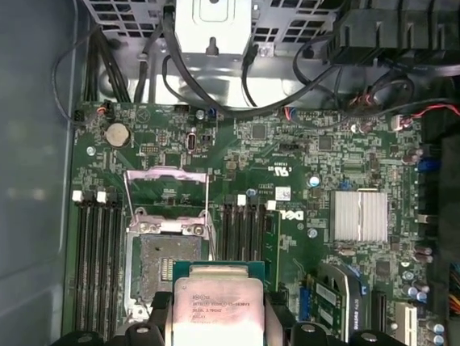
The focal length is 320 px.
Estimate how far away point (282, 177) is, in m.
0.277
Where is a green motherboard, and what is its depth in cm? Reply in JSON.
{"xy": [274, 172], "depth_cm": 27.8}
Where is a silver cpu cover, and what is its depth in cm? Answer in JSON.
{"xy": [358, 212], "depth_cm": 26.2}
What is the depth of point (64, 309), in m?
0.272
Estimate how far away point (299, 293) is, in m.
0.270
